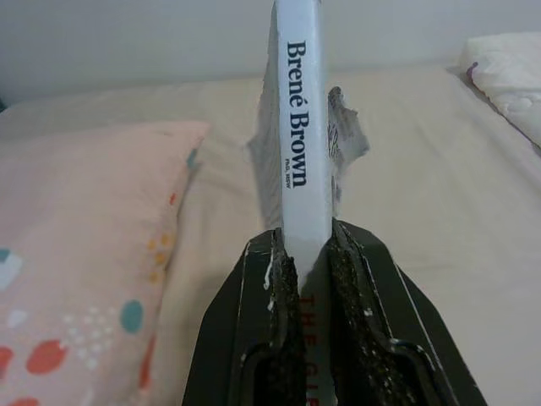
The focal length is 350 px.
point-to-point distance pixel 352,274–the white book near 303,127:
4.0 cm.
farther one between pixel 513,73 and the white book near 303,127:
Pixel 513,73.
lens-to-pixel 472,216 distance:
49.8 cm.
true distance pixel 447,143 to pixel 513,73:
24.0 cm.
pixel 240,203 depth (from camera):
52.7 cm.
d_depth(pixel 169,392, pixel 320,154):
26.1 cm.
